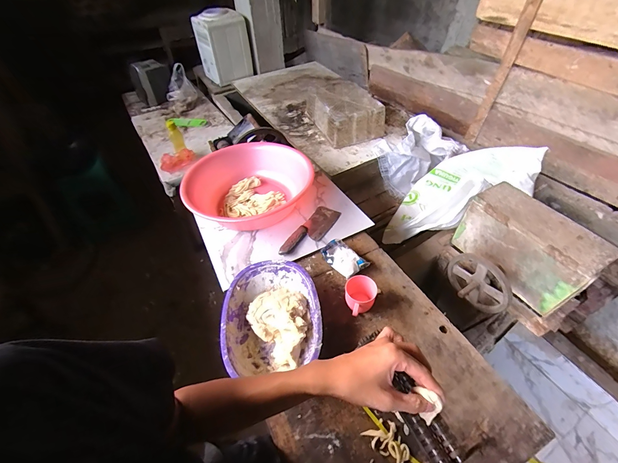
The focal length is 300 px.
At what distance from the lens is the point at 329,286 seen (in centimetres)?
79.0

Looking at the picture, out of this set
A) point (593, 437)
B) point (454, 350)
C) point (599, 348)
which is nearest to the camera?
point (454, 350)

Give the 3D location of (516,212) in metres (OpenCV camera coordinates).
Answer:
(0.604, -0.055, 0.860)

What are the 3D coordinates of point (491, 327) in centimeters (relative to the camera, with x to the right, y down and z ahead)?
(63.1, 33.3, 102.4)

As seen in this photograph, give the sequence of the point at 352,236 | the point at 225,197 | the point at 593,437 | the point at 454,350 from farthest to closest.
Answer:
the point at 593,437
the point at 225,197
the point at 352,236
the point at 454,350

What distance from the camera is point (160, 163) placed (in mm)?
1586

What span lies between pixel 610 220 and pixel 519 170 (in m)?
0.42

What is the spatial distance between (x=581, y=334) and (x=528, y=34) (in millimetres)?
1497

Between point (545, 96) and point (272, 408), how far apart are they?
1706 millimetres

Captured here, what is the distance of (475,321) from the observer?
1.05m

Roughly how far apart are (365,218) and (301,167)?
0.30 m

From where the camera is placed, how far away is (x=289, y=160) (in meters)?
1.05

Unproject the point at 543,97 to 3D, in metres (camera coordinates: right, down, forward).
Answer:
(1.075, -0.616, 1.355)

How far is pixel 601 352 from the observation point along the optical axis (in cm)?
151.2

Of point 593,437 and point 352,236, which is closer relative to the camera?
point 352,236

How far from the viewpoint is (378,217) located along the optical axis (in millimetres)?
1512

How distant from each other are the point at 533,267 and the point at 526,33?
1.10 m

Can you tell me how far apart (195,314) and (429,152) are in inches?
63.34

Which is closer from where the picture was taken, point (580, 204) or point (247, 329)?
point (247, 329)

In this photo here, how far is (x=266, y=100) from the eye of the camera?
212.0 centimetres

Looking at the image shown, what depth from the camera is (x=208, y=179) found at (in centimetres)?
103.7

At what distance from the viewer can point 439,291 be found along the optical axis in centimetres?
120.7

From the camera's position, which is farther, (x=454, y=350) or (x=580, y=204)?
(x=580, y=204)
